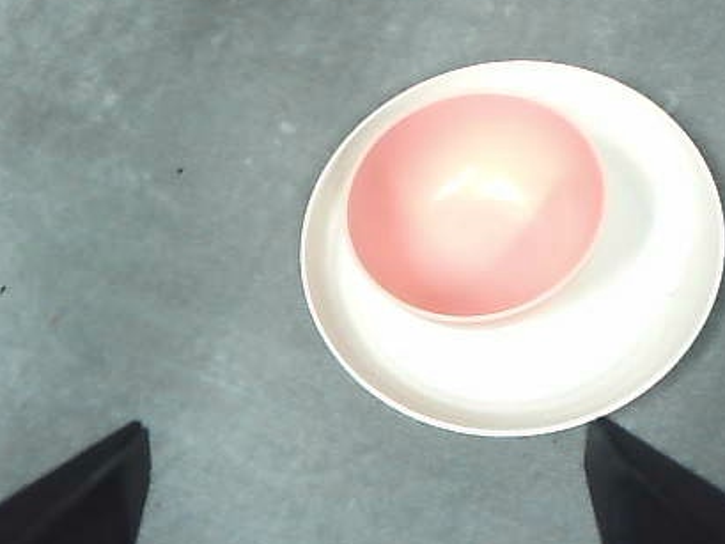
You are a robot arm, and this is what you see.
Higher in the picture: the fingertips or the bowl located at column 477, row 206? the bowl located at column 477, row 206
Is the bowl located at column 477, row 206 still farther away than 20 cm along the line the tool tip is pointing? yes
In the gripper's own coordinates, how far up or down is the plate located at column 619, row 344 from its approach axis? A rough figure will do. down by 4 in
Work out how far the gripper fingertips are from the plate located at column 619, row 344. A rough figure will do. 11 in
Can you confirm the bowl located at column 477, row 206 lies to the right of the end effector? yes
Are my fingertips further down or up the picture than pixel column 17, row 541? up
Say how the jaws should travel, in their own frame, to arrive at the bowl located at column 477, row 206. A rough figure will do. right by 2 in, down by 2 in and forward by 12 in
